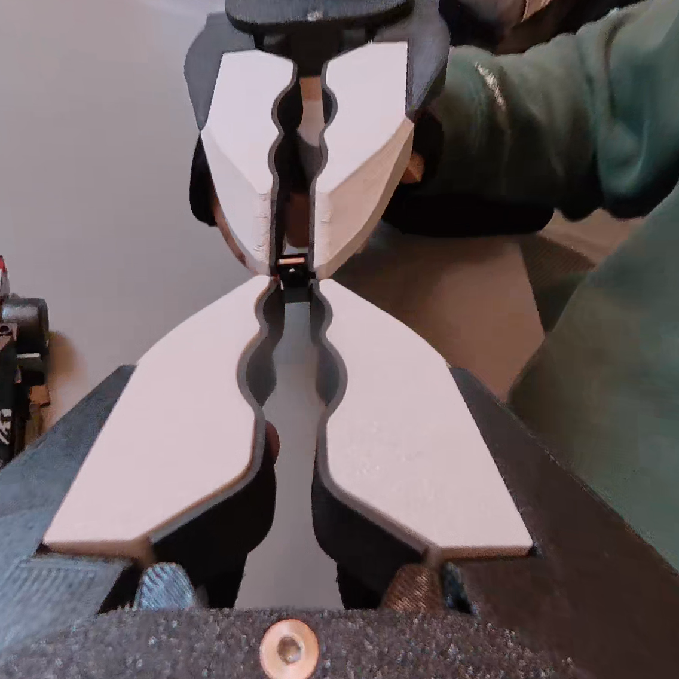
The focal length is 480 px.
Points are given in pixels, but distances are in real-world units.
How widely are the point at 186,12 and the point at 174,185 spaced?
0.258m

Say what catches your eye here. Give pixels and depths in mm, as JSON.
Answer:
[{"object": "green sleeve", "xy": [655, 119], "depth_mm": 297}]

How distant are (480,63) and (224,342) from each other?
291 mm

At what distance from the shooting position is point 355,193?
131 millimetres

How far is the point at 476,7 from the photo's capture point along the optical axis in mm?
748

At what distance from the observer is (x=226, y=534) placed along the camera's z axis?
0.069 metres

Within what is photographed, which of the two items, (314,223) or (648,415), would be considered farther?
(648,415)

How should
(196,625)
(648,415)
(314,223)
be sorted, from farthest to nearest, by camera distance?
(648,415), (314,223), (196,625)

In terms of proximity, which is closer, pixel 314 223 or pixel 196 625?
pixel 196 625

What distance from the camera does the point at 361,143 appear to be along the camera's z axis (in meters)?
0.137

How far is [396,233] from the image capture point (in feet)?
1.092

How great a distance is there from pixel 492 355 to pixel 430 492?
23.4 cm

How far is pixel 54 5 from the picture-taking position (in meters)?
0.358

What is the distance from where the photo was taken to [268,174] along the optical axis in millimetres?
132

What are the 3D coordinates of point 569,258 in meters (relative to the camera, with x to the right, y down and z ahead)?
(0.181, -0.067, 0.400)

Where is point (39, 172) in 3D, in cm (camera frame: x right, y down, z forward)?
(-17.0, -9.5, 25.3)

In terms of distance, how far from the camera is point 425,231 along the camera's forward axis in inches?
13.32

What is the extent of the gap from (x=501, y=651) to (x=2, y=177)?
300mm
